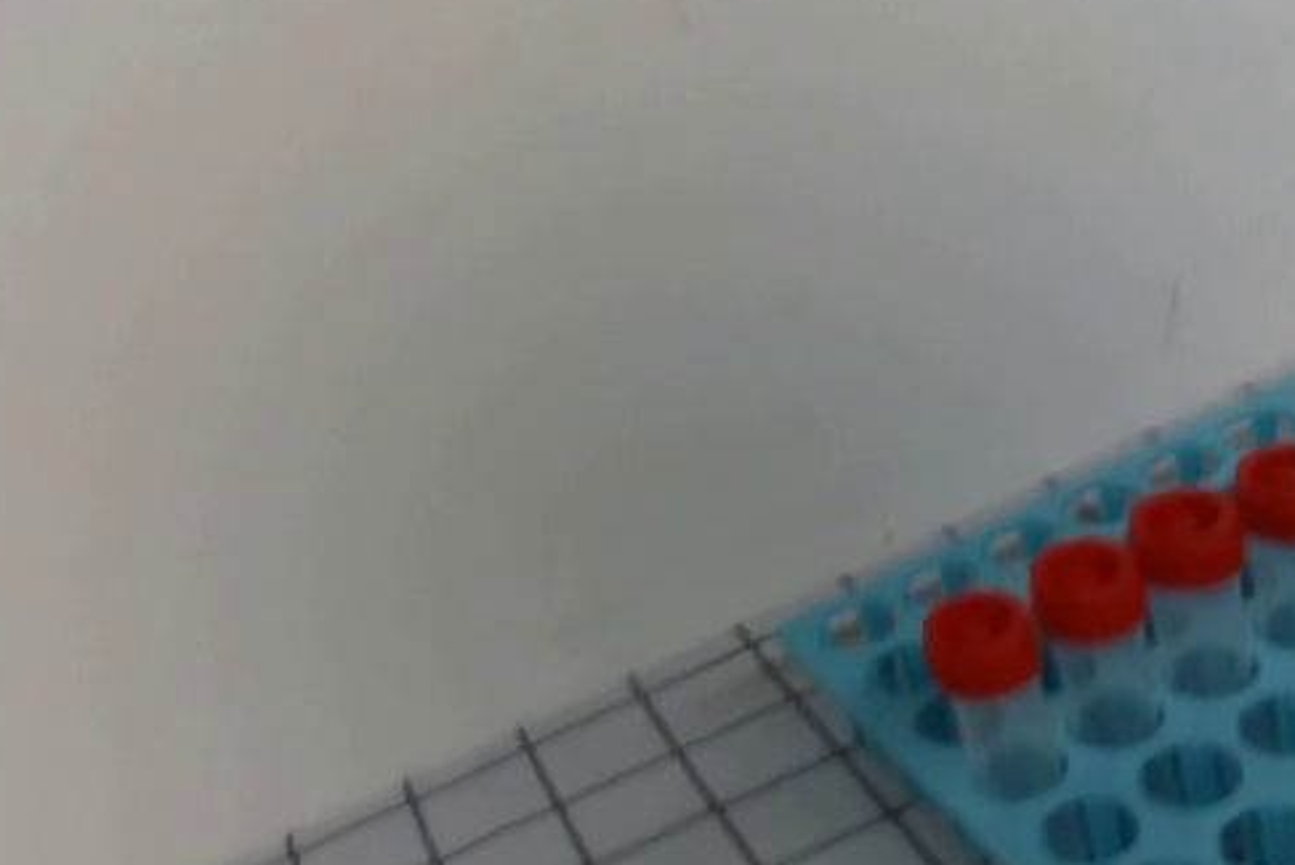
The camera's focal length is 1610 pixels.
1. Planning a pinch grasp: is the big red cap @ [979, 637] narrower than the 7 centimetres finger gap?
yes
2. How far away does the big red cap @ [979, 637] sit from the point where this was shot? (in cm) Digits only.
46.3
